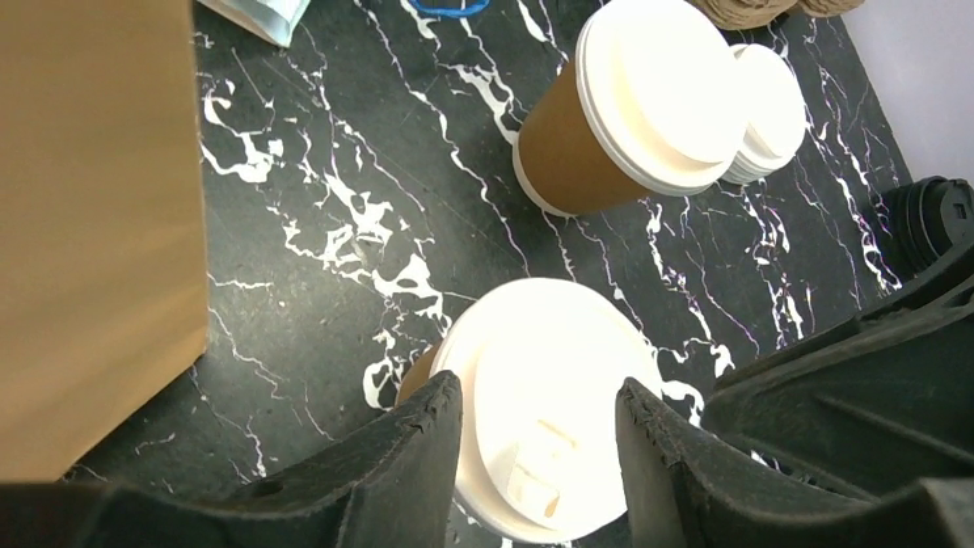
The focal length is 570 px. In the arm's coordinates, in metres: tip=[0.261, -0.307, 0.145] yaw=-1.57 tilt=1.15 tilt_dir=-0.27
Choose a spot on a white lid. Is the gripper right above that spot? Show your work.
White lid: at (551, 393)
Going straight down, the gripper lands at: (494, 393)
Gap right in the image ≈ 0.019 m
Gap up in the image ≈ 0.000 m
Image right, in the arm's axes = (cos(yaw), sin(yaw)) = (cos(-1.57), sin(-1.57)) = (0.001, -1.000)
Image up, in the arm's axes = (-sin(yaw), cos(yaw)) = (1.000, 0.001)
Move = gap right · image right + gap up · image up = 0.019 · (0.001, -1.000) + 0.000 · (1.000, 0.001) = (0.000, -0.019) m
Goal = tip + move = (0.261, -0.307) + (0.000, -0.019) = (0.261, -0.326) m
Distance to move = √(0.000² + (-0.019)²) = 0.019 m
Lined up (within 0.02 m)? 0.019 < 0.02, so yes
